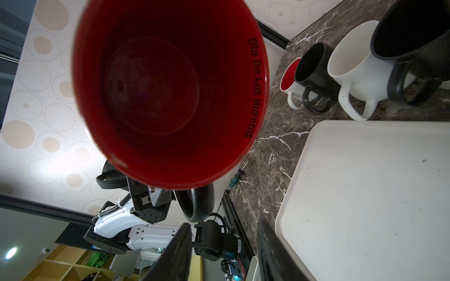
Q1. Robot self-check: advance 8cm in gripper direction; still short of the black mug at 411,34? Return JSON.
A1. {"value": true}

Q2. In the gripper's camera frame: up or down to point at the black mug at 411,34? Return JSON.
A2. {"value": "up"}

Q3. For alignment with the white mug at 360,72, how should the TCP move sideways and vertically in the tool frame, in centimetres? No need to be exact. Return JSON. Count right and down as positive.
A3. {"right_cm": 20, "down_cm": -7}

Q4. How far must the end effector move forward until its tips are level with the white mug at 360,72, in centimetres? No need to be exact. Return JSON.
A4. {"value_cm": 18}

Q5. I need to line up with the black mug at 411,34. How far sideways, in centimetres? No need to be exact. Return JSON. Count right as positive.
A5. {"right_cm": 24}

